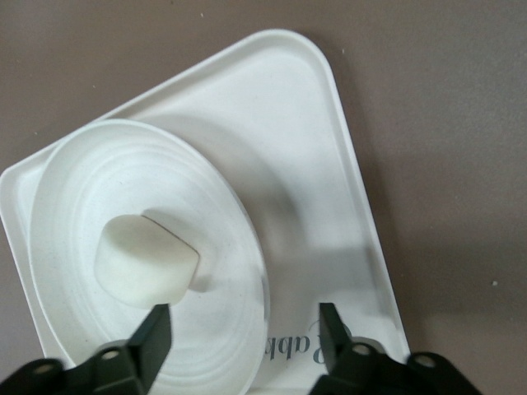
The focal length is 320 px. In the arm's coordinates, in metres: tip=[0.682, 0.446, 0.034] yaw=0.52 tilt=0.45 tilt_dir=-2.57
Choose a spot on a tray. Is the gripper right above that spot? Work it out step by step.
Tray: at (257, 107)
Where the gripper would land: (266, 294)
Offset right in the picture ~ -0.004 m
Offset up in the picture ~ 0.107 m
Picture right, in the arm's axes = (cos(yaw), sin(yaw)) = (cos(0.52), sin(0.52)) = (0.868, 0.497)
Picture up, in the arm's axes = (-sin(yaw), cos(yaw)) = (-0.497, 0.868)
Move = offset right * picture right + offset up * picture up = -0.004 * (0.868, 0.497) + 0.107 * (-0.497, 0.868) = (-0.057, 0.091) m
Target = tip + move = (0.682, 0.446) + (-0.057, 0.091) = (0.625, 0.537) m
Distance to move = sqrt((-0.057)**2 + 0.091**2) = 0.107 m
Lined up (within 0.02 m)? 0.107 >= 0.02, so no
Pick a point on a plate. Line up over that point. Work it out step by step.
Plate: at (116, 168)
Where the gripper would land: (266, 294)
Offset right in the picture ~ -0.112 m
Offset up in the picture ~ 0.074 m
Picture right, in the arm's axes = (cos(yaw), sin(yaw)) = (cos(0.52), sin(0.52)) = (0.868, 0.497)
Picture up, in the arm's axes = (-sin(yaw), cos(yaw)) = (-0.497, 0.868)
Move = offset right * picture right + offset up * picture up = -0.112 * (0.868, 0.497) + 0.074 * (-0.497, 0.868) = (-0.134, 0.009) m
Target = tip + move = (0.682, 0.446) + (-0.134, 0.009) = (0.548, 0.455) m
Distance to move = sqrt((-0.134)**2 + 0.009**2) = 0.134 m
Lined up before the move (within 0.02 m)? 0.134 >= 0.02, so no
